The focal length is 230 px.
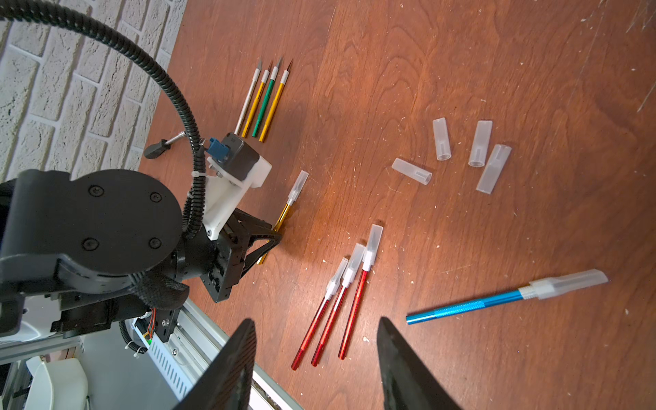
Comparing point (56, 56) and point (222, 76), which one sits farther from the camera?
point (56, 56)

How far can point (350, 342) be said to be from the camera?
25.0cm

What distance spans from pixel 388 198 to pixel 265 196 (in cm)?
18.1

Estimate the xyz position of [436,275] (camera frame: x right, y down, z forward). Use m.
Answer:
(0.114, 0.065, 0.218)

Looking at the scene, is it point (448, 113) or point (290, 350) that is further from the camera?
point (290, 350)

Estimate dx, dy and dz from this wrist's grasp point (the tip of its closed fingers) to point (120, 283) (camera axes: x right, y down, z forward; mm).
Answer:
(-127, -1, 53)

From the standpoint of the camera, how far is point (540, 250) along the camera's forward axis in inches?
7.22

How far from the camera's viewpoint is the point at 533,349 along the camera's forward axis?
0.582 feet

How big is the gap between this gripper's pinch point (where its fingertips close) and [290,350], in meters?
0.229

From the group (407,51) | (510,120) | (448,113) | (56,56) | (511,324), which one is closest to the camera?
(511,324)

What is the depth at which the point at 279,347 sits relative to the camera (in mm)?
294

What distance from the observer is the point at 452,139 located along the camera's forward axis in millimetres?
228

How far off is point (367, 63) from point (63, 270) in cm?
33.2

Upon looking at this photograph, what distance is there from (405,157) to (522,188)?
102 millimetres

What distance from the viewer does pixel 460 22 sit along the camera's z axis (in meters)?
0.241

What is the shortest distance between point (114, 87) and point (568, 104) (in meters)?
0.841

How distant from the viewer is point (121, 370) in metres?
0.477

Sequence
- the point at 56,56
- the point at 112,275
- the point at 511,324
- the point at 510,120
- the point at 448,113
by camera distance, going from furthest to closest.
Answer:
the point at 56,56
the point at 448,113
the point at 510,120
the point at 511,324
the point at 112,275

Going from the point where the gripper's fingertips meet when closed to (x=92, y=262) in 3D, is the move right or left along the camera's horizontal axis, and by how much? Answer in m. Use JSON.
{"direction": "left", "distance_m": 0.132}

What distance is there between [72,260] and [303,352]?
232 millimetres

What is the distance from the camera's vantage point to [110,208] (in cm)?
14.7

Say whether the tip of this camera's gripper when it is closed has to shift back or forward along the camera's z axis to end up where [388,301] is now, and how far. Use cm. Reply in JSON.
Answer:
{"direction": "forward", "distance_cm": 14.1}

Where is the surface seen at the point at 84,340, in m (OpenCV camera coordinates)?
(-0.596, 0.335, 0.590)

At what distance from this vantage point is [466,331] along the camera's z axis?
0.200 metres

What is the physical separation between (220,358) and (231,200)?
163 mm

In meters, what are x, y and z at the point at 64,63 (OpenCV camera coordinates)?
(-0.560, -0.284, 0.508)

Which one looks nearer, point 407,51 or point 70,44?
point 407,51
